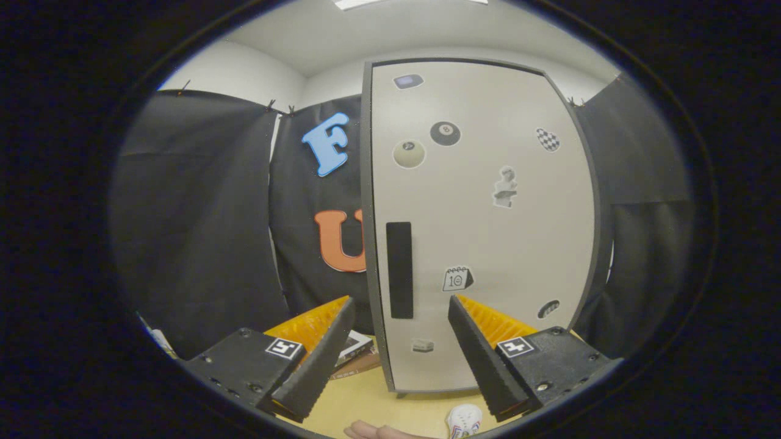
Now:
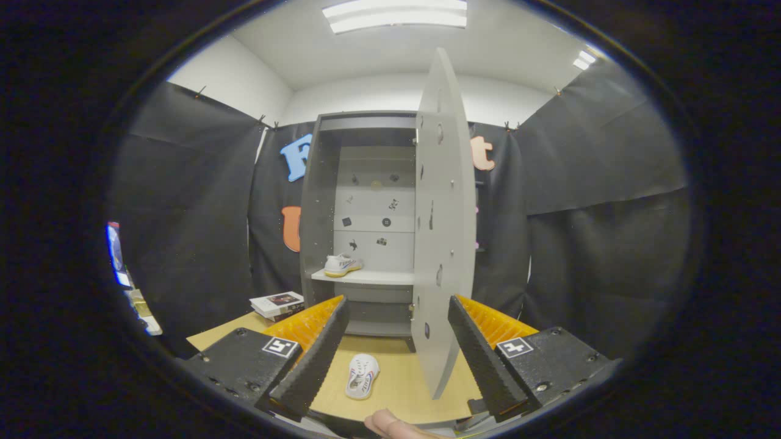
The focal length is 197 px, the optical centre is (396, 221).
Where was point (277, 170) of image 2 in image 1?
[302, 164]
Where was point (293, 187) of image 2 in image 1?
[326, 184]
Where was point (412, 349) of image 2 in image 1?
hidden
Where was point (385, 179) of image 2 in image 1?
hidden
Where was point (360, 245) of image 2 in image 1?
hidden
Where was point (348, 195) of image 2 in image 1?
hidden
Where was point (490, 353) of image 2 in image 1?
on the gripper
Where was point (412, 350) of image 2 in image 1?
hidden
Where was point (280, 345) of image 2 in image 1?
on the gripper
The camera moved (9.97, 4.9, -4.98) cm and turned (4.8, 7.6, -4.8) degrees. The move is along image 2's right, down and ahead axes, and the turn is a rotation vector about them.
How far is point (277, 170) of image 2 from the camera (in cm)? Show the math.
Same point in image 1: (302, 164)
Lens distortion: too large to triangulate
Depth by eye ≈ 100.4 cm
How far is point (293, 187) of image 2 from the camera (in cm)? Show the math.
Same point in image 1: (326, 184)
Lens distortion: too large to triangulate
Depth by eye ≈ 100.2 cm
